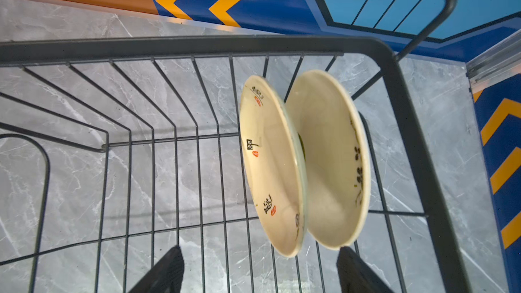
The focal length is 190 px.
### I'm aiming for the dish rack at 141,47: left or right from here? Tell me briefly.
Easy: left.

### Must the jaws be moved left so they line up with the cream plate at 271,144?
no

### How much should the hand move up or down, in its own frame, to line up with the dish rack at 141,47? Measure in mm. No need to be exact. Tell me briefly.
It's 85mm up.

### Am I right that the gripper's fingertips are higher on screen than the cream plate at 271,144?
No.

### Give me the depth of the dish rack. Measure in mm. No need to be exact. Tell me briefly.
120mm or so.

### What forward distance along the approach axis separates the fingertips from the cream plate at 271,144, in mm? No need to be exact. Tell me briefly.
Around 127mm forward.

